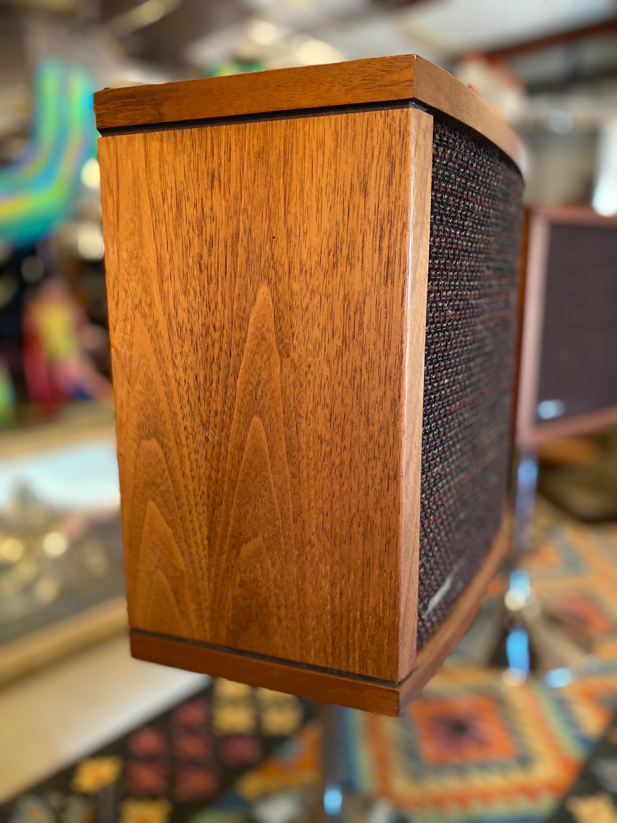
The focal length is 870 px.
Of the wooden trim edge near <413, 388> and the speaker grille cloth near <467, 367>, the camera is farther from the speaker grille cloth.
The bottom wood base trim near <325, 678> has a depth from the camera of 18.4 in.
